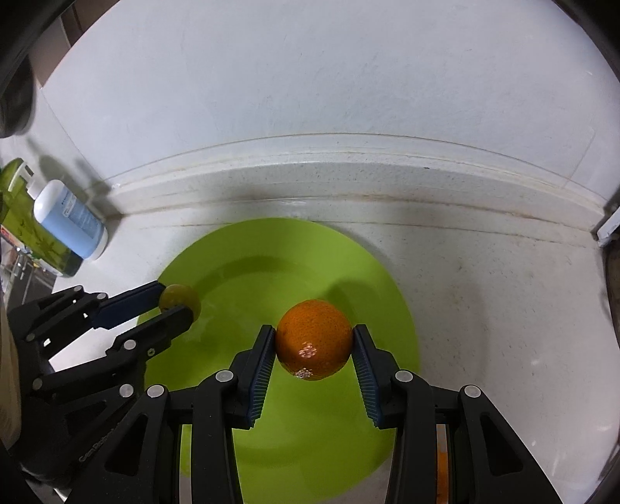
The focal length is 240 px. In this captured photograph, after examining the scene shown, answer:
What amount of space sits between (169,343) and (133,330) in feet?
0.076

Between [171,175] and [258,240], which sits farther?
[171,175]

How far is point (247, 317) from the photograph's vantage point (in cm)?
17.2

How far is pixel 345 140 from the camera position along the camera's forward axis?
17.6cm

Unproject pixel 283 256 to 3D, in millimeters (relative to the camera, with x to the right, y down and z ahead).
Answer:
(-23, -8, 182)

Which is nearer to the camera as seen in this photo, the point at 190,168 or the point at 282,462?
the point at 282,462

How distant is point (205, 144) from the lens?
186 mm

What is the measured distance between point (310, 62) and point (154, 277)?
0.238 m

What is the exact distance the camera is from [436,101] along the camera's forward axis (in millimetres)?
129

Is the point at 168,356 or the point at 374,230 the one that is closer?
the point at 168,356

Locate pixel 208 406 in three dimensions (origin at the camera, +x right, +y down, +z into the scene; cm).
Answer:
(-3.3, 4.4, 6.0)

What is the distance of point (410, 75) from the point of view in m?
0.115

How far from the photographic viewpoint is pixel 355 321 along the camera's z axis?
156mm

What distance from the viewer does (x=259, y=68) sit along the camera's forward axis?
12.3cm

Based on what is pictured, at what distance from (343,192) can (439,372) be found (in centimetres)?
17.3

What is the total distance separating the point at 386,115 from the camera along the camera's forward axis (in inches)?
5.94

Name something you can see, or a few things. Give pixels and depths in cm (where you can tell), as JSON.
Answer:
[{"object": "green bottle", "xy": [23, 217]}, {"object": "pale blue plastic bottle", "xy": [72, 221]}, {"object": "round lime-green plastic plate", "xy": [391, 310], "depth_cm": 14.9}, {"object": "little green fruit", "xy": [179, 299], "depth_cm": 14.1}, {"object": "speckled white stone counter", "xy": [504, 310], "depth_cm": 15.2}]

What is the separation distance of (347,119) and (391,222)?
0.317ft
